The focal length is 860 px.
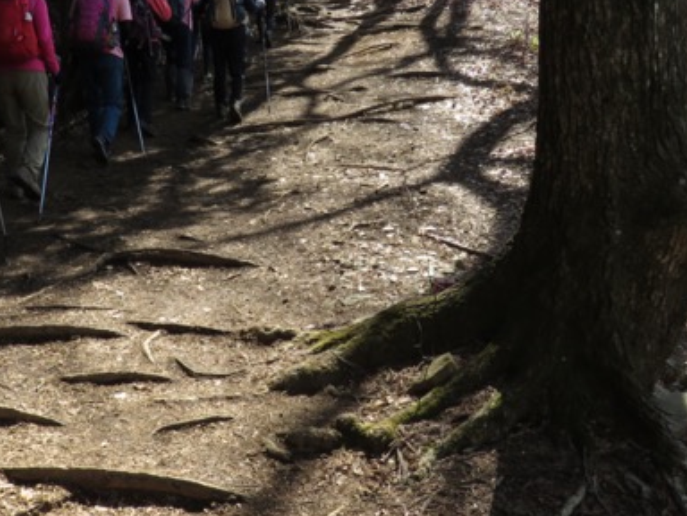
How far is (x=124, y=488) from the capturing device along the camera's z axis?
3.83 m

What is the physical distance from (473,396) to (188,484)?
138 cm

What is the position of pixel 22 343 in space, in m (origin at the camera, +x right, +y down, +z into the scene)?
(-2.01, 0.53, 5.16)

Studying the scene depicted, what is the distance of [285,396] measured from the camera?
4.53m

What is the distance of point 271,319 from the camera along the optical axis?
5468 mm

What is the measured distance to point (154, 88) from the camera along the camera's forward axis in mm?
13852

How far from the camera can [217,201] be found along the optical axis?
790cm

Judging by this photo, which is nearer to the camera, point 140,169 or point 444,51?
point 140,169

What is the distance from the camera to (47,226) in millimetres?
7298

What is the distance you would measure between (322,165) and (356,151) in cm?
57

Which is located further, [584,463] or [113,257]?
[113,257]

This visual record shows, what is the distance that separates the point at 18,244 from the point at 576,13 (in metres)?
4.86

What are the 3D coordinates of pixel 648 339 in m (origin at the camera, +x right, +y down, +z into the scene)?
(1.32, 0.36, 3.98)

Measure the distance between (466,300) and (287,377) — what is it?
102 cm

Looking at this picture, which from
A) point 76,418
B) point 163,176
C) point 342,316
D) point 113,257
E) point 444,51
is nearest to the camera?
point 76,418

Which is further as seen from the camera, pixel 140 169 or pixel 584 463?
pixel 140 169

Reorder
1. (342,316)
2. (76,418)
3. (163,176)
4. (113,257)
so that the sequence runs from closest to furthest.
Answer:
(76,418)
(342,316)
(113,257)
(163,176)

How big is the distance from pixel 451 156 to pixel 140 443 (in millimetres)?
5227

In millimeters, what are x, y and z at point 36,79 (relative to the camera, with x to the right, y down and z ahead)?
(-2708, -1573, 7302)

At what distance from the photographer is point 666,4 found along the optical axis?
3.74 m

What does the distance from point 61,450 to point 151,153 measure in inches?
246

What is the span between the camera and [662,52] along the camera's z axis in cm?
377

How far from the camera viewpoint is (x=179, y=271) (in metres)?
6.33
